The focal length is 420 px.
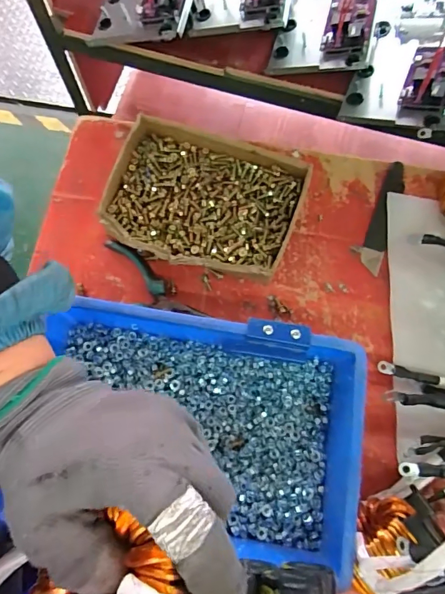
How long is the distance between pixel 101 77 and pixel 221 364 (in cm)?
121.6

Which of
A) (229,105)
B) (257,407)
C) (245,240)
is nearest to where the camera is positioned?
(257,407)

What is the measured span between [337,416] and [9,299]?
13.09 inches

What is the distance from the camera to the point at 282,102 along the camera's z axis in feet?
2.751

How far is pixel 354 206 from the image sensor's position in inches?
20.40

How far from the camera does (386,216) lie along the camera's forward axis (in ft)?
1.655

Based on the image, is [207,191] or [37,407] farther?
[207,191]

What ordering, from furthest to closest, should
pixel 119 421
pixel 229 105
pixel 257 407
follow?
1. pixel 229 105
2. pixel 257 407
3. pixel 119 421

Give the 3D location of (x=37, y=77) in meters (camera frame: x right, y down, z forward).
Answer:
(-0.650, -0.773, 1.486)

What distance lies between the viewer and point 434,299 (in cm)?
47.0

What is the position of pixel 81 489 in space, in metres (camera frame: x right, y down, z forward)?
(-0.058, 0.080, 0.175)

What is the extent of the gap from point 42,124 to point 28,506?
5.124ft

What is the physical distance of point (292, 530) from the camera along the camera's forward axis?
0.386m

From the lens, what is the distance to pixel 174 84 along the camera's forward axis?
1.391 m

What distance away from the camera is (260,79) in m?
0.814

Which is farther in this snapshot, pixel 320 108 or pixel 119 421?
pixel 320 108

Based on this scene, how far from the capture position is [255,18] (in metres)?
0.774

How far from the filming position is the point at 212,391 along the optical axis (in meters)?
0.432

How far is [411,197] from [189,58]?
54.1cm

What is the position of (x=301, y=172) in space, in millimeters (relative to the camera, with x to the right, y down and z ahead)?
(91, -143, 487)

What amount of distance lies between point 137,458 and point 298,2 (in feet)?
3.174

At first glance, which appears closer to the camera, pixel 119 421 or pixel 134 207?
pixel 119 421
